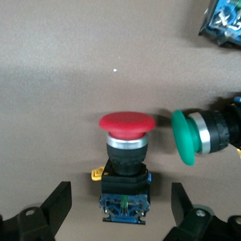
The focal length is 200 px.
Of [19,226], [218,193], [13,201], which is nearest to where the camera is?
[19,226]

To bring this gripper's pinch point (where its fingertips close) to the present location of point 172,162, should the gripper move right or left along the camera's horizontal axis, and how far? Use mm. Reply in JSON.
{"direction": "right", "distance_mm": 42}

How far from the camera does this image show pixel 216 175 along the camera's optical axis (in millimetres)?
153

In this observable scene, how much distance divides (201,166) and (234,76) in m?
0.074

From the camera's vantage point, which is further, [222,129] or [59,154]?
[59,154]

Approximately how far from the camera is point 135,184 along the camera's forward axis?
0.441 ft

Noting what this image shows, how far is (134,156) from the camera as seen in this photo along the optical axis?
0.130m

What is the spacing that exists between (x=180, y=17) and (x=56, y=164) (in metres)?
0.151

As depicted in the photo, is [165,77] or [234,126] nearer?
[234,126]

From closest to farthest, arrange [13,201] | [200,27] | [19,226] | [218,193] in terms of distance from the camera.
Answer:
[19,226], [200,27], [218,193], [13,201]

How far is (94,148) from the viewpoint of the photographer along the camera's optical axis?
0.534 ft

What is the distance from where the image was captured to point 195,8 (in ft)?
0.429

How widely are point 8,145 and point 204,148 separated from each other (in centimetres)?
15.9

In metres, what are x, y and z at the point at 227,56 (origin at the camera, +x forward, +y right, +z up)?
(0.134, 0.076, 0.045)

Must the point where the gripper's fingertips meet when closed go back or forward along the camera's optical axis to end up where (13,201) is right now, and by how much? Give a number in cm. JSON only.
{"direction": "forward", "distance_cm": 2.1}

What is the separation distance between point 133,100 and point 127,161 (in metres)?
0.048

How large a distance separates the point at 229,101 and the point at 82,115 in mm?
114

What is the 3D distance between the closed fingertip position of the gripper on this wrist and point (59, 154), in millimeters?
63

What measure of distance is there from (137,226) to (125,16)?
0.173 m

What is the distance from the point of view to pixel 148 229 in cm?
17.2

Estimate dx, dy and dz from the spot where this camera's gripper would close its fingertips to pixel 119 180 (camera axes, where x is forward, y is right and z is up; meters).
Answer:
(-0.029, -0.001, 0.022)

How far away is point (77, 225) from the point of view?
0.594 feet

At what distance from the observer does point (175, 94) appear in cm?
14.4

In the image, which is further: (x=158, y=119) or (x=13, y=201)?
(x=13, y=201)

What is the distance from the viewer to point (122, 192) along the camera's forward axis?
5.37 inches

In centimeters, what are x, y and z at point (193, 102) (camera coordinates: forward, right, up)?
(14.4, 5.6, 1.3)

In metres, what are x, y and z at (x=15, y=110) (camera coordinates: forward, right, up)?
(0.166, -0.086, 0.008)
